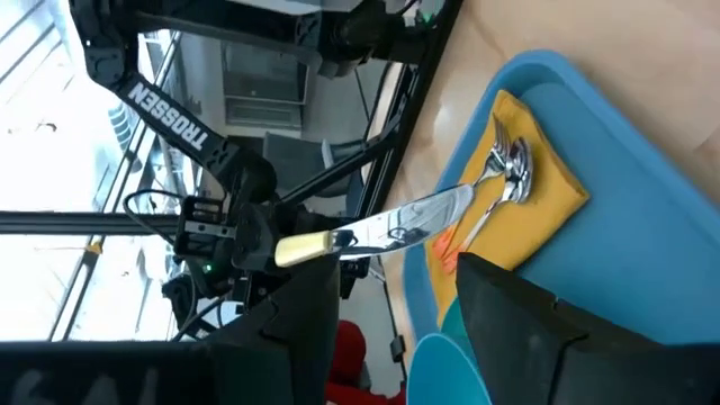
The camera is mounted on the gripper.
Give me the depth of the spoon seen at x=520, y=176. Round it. Approx. 0.28 m.
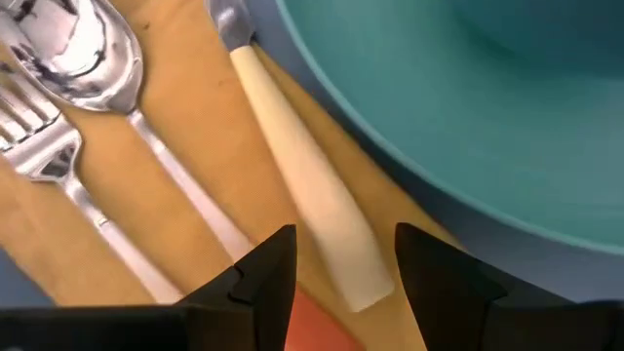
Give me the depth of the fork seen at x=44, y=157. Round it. Approx. 0.12 m.
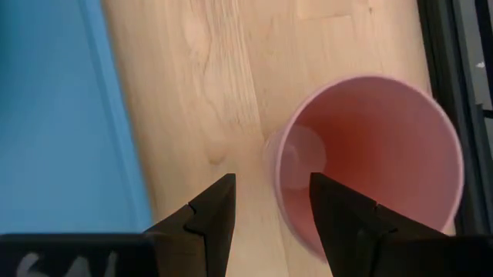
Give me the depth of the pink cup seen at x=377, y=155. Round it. Approx. 0.15 m.
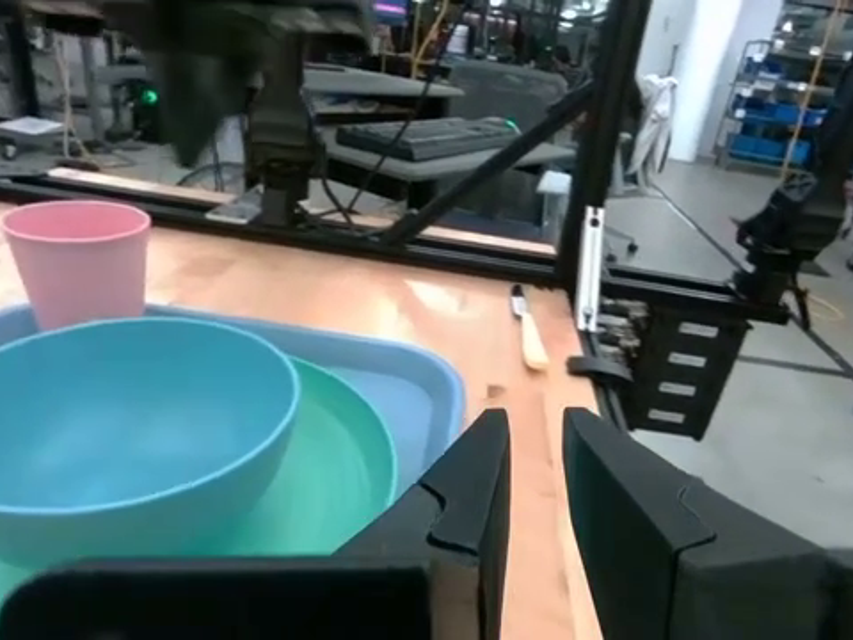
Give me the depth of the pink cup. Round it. Approx. 0.35 m.
